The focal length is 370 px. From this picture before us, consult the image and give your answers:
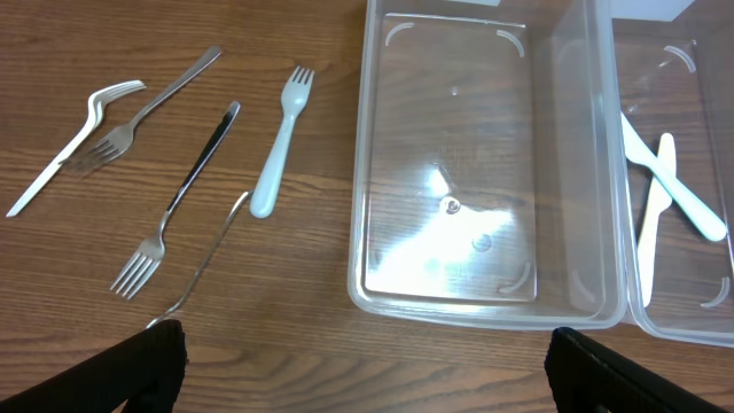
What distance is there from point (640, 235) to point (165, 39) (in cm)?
51.1

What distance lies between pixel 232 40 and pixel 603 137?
0.357 metres

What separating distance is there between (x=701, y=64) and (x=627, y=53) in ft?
0.263

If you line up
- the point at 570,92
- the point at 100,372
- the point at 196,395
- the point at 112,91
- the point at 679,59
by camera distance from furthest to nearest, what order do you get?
the point at 679,59 → the point at 112,91 → the point at 570,92 → the point at 196,395 → the point at 100,372

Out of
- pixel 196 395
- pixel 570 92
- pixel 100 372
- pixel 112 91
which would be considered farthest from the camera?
pixel 112 91

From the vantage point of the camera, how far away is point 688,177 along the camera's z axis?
370 mm

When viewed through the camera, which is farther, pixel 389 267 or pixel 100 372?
pixel 389 267

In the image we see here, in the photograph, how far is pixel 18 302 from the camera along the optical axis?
32.0cm

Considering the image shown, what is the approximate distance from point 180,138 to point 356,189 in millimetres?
178

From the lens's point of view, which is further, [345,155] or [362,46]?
[362,46]

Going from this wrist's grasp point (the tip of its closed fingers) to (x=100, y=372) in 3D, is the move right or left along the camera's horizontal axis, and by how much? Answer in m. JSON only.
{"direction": "left", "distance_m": 0.048}

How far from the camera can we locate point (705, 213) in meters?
0.345

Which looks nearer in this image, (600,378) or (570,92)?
(600,378)

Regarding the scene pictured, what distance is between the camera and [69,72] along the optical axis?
370 mm

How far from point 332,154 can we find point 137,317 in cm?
22.5

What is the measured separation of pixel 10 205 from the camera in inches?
13.31

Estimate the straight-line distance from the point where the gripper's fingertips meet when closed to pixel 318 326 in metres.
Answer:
0.244

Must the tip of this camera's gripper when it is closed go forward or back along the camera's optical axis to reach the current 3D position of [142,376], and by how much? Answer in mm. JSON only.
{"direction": "back", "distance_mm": 17}

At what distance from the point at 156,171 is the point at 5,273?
15.3cm

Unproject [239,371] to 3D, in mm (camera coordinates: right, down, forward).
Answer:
(-110, 139, 315)

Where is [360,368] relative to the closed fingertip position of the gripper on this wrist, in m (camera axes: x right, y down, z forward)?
(-0.006, 0.104, 0.224)

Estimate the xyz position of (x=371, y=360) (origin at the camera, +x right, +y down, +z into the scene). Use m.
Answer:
(0.002, 0.132, 0.321)

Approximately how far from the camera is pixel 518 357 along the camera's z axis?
326 millimetres

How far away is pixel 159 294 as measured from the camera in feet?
1.070

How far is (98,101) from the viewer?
1.165 feet

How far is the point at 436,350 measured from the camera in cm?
32.4

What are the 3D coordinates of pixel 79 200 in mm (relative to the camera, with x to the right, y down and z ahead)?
(-268, -7, 342)
